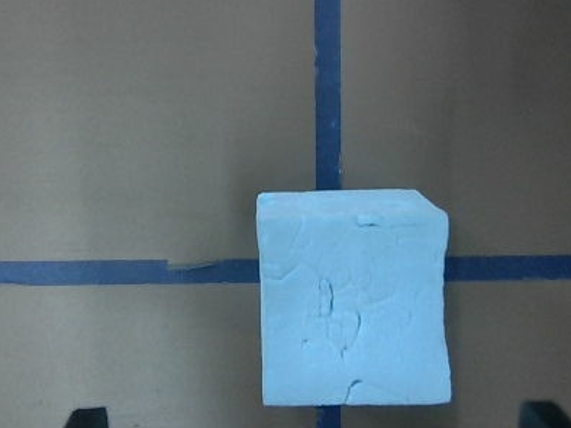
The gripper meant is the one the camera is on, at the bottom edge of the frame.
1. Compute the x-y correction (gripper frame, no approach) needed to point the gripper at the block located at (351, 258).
right by 0.6 inches and up by 1.1 inches
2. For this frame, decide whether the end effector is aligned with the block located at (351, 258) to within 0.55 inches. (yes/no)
no
